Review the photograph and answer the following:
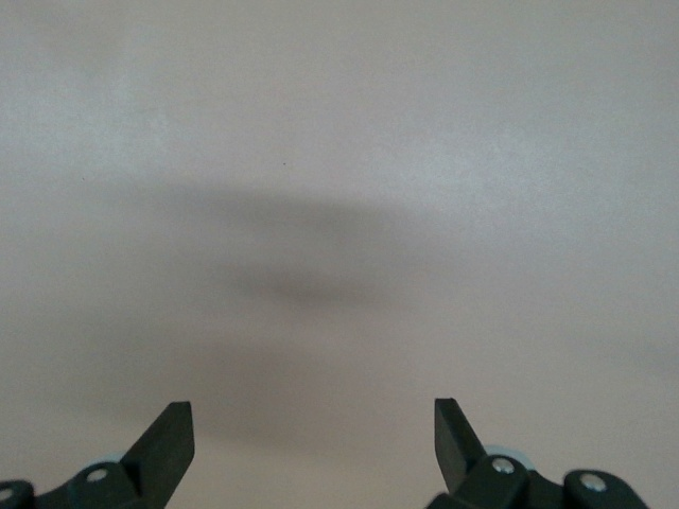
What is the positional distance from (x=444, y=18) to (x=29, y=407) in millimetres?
718

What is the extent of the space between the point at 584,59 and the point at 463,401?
38.3cm

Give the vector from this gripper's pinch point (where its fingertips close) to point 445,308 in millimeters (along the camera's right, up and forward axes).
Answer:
(126, 2, 297)

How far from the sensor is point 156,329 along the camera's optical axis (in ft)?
1.70

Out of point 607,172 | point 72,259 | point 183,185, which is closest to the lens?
point 607,172

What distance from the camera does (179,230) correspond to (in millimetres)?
494

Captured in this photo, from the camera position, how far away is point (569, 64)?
0.41 m

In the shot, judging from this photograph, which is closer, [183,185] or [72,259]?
[183,185]

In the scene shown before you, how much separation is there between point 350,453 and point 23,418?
457 millimetres

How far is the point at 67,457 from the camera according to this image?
0.56 metres

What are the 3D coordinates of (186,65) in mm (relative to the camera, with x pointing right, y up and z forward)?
(-178, 218, 464)

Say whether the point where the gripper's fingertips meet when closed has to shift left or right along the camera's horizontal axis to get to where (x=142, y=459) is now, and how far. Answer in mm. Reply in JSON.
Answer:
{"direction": "left", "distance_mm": 45}

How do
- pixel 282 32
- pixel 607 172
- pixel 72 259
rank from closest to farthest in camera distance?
pixel 607 172, pixel 282 32, pixel 72 259

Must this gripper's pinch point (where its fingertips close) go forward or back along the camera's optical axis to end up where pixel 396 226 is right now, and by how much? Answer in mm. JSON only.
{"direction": "forward", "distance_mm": 291}

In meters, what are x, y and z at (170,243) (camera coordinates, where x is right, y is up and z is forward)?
(-0.209, 0.016, 0.498)

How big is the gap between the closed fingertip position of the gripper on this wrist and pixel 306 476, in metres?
0.42

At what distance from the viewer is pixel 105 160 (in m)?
0.49

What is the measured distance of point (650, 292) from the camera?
0.43 meters

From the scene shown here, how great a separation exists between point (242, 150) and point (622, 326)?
0.46 m

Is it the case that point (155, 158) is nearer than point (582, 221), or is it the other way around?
point (582, 221)

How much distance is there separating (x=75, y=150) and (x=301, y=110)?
11.31 inches

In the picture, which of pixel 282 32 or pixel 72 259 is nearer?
pixel 282 32

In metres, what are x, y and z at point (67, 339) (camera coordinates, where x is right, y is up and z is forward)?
(-0.364, -0.111, 0.539)

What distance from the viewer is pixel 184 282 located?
1.649 ft

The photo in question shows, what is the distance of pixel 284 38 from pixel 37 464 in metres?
0.66

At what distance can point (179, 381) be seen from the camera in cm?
52.3

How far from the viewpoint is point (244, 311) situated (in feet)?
1.63
